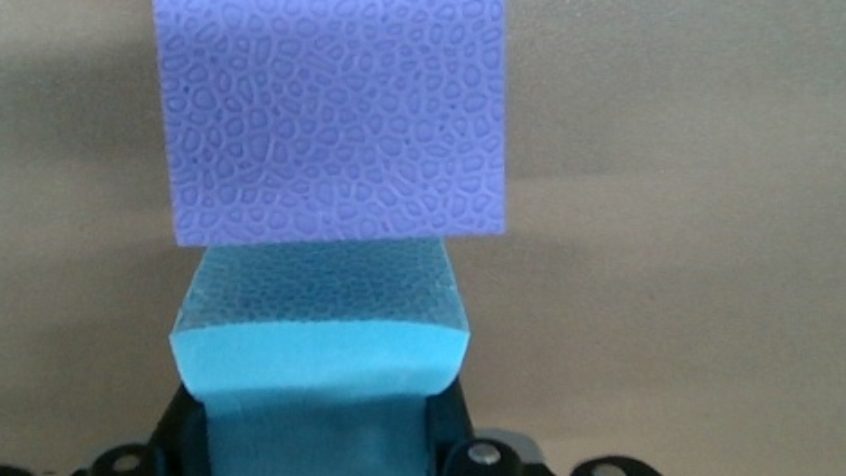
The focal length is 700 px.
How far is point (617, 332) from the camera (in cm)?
19.6
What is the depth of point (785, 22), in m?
0.18
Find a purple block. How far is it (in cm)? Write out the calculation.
Location: (331, 31)
Opposite edges: (161, 76), (503, 63)
Size in pixels = sqrt((503 - 161)**2 + (76 - 63)**2) = 342 px
True size ~ 5.8 cm
Distance = focal length * true size / size in pixels = 700 * 5.8 / 342 = 11.9 cm
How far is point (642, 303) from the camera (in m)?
0.19
